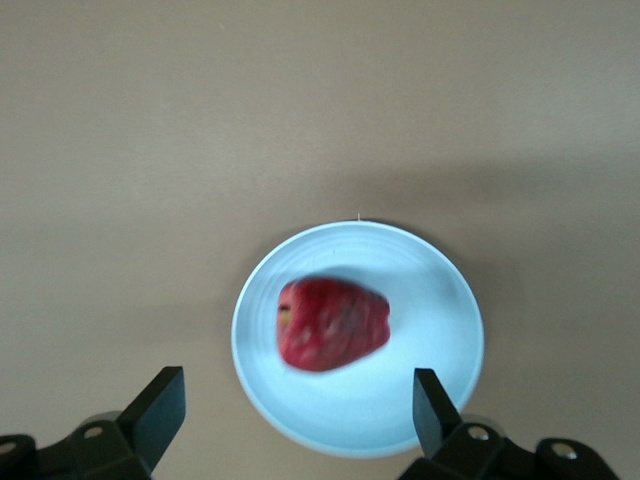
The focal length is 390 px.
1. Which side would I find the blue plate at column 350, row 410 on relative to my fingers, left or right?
right
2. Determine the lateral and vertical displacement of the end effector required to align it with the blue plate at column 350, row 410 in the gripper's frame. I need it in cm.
right: 3.4, down: 9.5
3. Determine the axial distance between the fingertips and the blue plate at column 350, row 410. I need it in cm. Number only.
16.0
